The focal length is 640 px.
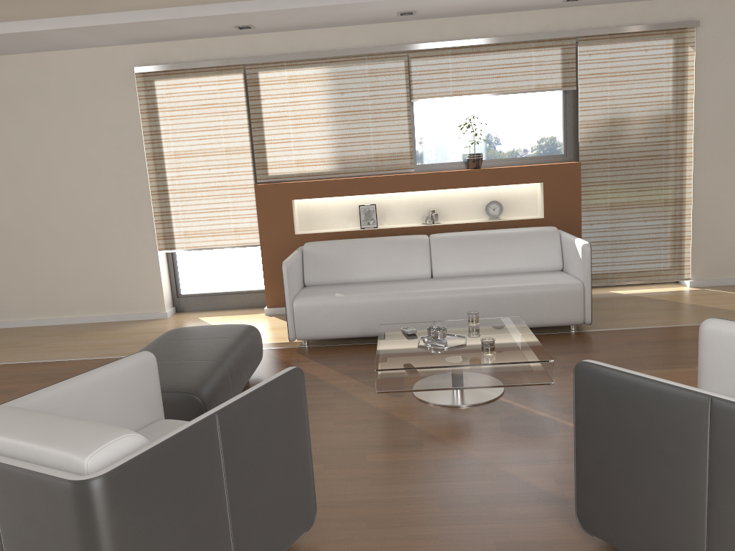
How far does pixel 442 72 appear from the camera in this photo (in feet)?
18.3

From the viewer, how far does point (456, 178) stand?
5.65 meters

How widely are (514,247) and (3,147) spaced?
4.70 metres

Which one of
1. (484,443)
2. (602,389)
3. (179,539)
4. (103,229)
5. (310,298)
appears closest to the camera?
(179,539)

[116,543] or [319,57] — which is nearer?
[116,543]

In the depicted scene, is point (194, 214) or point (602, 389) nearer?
point (602, 389)

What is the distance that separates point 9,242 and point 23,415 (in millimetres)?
4936

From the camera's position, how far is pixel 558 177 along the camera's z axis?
221 inches

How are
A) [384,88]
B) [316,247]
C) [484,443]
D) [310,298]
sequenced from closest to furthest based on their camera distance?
[484,443] → [310,298] → [316,247] → [384,88]

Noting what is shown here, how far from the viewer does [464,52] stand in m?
5.53

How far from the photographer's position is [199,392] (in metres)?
3.07

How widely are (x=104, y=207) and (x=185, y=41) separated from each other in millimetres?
1699

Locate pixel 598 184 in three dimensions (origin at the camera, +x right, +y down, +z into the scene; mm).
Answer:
(2058, -816, 5677)

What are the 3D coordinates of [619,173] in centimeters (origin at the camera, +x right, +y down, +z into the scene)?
(224, -90, 565)

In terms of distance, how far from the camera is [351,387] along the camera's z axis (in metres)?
3.86

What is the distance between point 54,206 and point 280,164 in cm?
218

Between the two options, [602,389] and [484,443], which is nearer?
[602,389]

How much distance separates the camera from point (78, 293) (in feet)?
20.0

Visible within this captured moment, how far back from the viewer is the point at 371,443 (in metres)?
3.09

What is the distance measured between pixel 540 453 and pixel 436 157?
3648 millimetres

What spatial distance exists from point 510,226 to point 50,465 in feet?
15.4

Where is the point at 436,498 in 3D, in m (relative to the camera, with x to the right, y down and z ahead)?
(0.27, 0.89, 2.55)

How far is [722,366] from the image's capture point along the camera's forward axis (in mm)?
2399
